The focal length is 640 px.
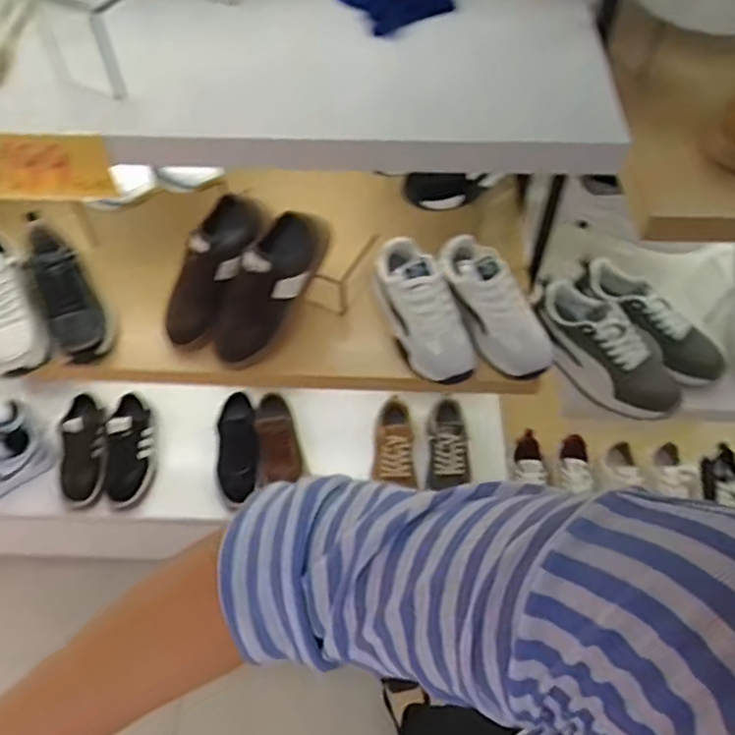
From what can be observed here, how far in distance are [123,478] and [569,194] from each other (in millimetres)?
1036

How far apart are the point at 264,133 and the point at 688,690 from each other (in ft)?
2.839

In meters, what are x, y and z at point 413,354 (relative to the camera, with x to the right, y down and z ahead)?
(0.070, -0.020, 0.984)

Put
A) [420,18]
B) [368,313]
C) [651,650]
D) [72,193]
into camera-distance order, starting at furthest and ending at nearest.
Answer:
[368,313], [420,18], [72,193], [651,650]

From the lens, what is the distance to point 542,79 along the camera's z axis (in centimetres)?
87.9

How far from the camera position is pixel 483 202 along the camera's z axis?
1100 millimetres

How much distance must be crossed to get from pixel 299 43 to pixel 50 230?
524 millimetres

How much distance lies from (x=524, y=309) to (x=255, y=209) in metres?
0.437

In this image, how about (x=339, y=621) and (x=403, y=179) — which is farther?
(x=403, y=179)

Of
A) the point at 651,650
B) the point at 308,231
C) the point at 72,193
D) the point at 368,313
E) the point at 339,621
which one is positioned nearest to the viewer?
the point at 651,650

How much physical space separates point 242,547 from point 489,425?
111.7 centimetres

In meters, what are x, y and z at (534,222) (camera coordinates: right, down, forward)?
(0.278, -0.242, 1.074)

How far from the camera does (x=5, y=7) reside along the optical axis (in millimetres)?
756

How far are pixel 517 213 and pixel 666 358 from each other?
33.6cm

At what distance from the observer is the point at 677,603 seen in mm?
195

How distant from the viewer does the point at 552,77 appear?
2.811 ft

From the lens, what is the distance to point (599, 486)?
57.63 inches

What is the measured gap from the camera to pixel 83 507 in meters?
1.344

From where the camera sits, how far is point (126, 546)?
4.466 ft

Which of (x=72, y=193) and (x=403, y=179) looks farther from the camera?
(x=403, y=179)

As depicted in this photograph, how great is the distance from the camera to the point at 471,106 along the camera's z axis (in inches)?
41.26

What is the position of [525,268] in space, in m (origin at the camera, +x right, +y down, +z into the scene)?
(0.275, -0.172, 1.122)

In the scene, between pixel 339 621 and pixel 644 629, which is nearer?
pixel 644 629
